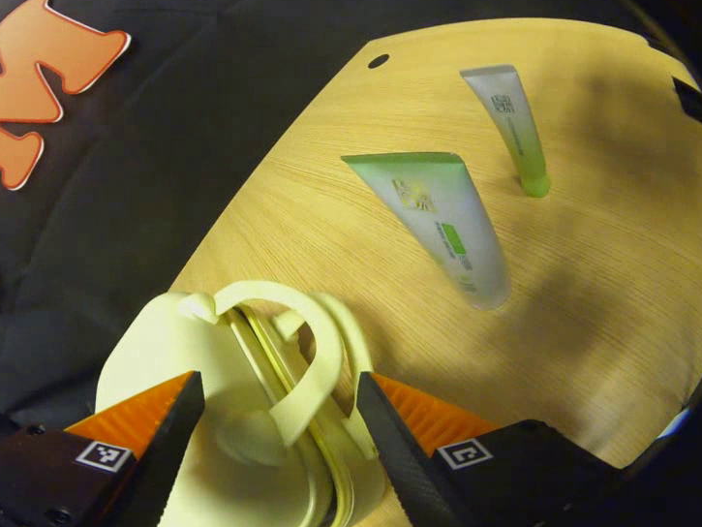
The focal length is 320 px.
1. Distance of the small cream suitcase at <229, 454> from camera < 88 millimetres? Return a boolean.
false
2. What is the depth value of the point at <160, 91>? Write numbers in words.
four hundred eleven millimetres
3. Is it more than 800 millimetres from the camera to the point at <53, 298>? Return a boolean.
false
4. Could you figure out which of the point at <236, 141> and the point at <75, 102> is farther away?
the point at <236, 141>
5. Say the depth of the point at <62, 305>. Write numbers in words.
four hundred sixty-four millimetres
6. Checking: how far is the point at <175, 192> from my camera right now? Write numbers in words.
five hundred forty-one millimetres
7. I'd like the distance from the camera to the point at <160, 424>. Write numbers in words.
eighty-four millimetres
